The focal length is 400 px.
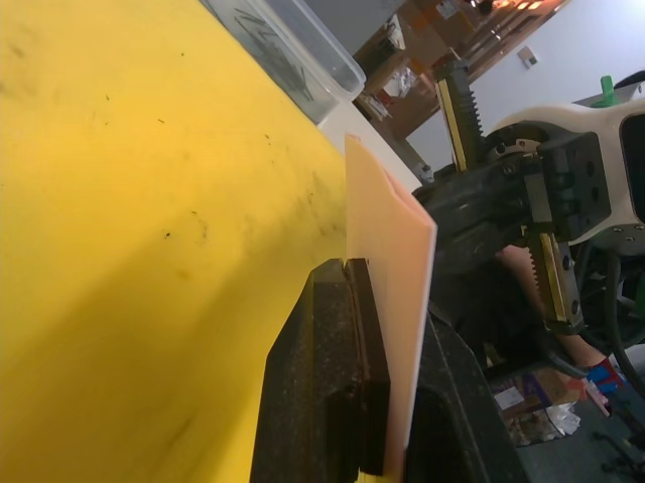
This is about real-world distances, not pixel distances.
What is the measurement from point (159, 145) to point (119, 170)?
36 mm

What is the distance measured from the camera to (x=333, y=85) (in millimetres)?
388

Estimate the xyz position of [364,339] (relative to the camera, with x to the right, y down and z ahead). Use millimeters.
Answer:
(8, 16, 65)

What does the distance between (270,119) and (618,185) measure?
0.252 m

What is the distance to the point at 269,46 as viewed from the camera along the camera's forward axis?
1.256 feet

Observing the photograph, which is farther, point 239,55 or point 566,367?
point 566,367

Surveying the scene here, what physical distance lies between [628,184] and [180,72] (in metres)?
0.263

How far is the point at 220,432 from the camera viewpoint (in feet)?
0.492

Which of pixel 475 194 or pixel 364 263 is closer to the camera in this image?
pixel 364 263

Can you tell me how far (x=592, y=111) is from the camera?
0.154 m

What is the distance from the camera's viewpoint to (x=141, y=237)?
0.174 m

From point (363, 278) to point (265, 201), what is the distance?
189 mm

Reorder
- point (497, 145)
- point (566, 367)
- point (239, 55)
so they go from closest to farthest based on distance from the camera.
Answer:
1. point (497, 145)
2. point (239, 55)
3. point (566, 367)

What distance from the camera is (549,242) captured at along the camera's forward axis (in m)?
0.152

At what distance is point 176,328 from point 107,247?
4.3cm

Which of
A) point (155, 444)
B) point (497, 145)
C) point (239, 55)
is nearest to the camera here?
point (155, 444)

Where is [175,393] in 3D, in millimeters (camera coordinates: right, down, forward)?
(-52, 57, 145)

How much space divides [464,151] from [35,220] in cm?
16.9

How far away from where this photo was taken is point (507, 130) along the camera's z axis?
0.545 feet

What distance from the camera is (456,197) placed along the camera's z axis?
140mm

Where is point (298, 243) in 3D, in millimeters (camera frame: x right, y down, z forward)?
(-13, 2, 260)

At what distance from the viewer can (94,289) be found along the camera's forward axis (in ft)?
0.478
